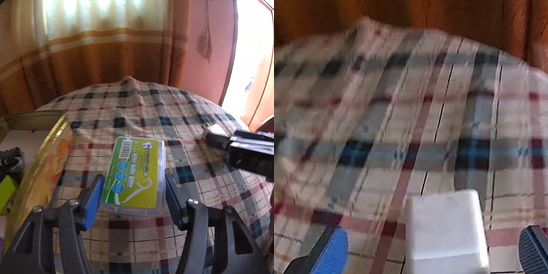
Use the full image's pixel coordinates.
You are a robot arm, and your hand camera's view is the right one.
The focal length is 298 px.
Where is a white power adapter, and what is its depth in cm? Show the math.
Pixel: (446, 247)
Endpoints: (405, 248), (486, 242)
Span in pixels = sqrt((486 - 405)^2 + (248 - 242)^2) = 81 px
Real span ≈ 3.6 cm
Distance from the camera = focal length * real span / span in pixels = 298 * 3.6 / 81 = 13.2 cm
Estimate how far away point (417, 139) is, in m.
0.203
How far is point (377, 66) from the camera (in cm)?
27.0
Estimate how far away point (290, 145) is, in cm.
21.9
